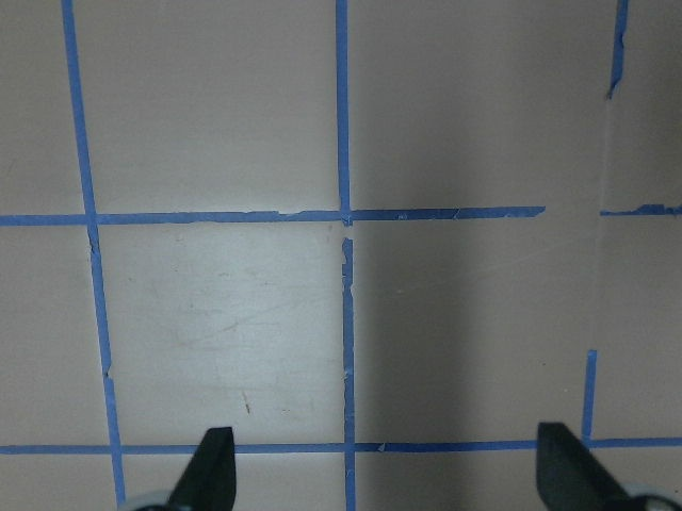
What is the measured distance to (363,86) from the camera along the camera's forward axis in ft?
1.451

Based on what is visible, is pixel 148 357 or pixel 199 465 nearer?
pixel 199 465

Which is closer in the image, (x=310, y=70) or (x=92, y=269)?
(x=310, y=70)

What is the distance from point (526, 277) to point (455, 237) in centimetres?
8.0

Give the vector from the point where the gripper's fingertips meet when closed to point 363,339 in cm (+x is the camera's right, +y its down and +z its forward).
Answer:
(0.6, 2.5, 32.6)

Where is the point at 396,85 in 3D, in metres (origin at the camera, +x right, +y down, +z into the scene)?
(0.046, -0.152, 0.442)

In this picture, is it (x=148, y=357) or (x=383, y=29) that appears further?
(x=148, y=357)

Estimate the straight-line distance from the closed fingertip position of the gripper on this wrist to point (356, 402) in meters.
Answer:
0.351

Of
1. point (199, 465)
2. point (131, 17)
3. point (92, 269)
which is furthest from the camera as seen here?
point (92, 269)

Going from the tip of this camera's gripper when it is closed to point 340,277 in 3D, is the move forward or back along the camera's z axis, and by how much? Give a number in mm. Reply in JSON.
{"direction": "forward", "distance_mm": 315}

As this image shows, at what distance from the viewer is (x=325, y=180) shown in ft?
1.502

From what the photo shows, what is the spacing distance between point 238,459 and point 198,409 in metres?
0.068

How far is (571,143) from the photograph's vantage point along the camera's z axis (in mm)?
451

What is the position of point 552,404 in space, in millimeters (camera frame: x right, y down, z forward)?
(209, 151, 499)

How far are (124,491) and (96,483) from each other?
0.098 ft

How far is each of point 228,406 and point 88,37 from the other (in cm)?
36.9

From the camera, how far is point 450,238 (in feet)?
1.535

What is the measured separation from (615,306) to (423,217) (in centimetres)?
20.8

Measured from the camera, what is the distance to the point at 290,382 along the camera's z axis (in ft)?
1.626

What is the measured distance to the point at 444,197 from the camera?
18.13 inches

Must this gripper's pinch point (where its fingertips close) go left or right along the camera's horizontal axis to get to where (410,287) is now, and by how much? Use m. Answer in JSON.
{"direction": "right", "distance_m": 0.051}

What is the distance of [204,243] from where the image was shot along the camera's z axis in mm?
469

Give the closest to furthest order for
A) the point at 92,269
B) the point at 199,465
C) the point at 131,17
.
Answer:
the point at 199,465 < the point at 131,17 < the point at 92,269

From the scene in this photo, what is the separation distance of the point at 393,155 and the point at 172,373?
1.002 ft

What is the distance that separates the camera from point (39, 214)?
46.4 cm

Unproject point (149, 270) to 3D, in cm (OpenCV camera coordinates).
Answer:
(-18.9, 1.6, 47.5)

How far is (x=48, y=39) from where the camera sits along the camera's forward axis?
43.5 cm
